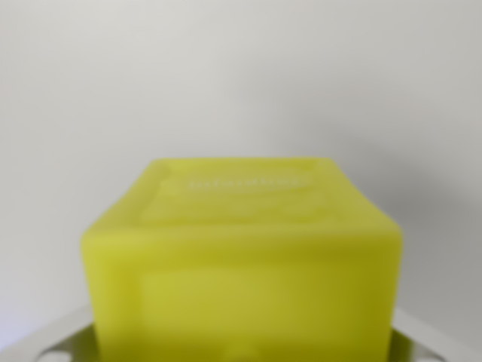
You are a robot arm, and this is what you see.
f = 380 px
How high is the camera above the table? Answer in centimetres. Approx. 32.8 cm
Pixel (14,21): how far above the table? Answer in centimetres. Approx. 0.0 cm
